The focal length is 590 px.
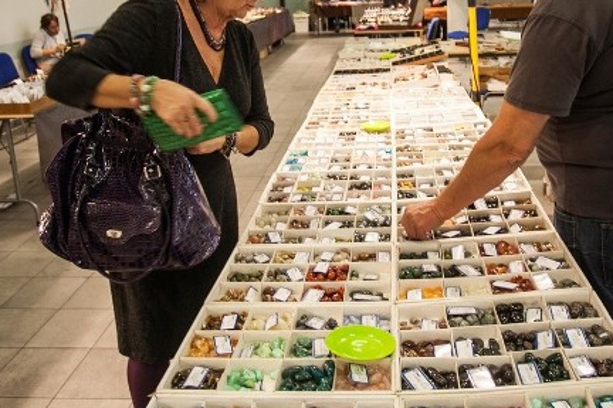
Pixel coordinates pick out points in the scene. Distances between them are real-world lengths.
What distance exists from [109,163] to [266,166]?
4.35 metres

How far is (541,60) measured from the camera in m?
1.25

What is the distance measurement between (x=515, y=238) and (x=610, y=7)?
100 centimetres

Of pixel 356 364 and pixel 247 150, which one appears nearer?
pixel 356 364

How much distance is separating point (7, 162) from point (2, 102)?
6.64ft

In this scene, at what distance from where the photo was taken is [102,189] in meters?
1.42

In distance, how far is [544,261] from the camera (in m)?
1.86

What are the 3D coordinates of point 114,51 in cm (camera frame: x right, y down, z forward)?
(-47, -38, 145)

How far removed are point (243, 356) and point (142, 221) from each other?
1.54ft

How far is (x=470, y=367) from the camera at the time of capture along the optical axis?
1.53 meters

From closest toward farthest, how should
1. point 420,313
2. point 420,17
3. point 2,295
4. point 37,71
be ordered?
point 420,313, point 2,295, point 37,71, point 420,17

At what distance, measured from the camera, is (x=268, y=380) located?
60.5 inches

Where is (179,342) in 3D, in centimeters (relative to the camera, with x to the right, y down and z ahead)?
(-38, 41, 191)

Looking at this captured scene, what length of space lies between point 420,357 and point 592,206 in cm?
60

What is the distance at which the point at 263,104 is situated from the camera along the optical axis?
196 cm

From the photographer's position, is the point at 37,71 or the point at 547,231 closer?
the point at 547,231

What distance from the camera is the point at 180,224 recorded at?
147 centimetres

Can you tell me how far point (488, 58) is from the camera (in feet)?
18.4

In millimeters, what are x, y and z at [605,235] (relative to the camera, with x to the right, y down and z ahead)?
(803, 83, 1548)

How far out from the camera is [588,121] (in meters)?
1.39

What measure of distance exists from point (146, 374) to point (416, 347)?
864mm

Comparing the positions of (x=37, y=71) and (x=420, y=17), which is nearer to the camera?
(x=37, y=71)

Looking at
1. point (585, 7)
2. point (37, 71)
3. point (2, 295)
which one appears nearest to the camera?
point (585, 7)
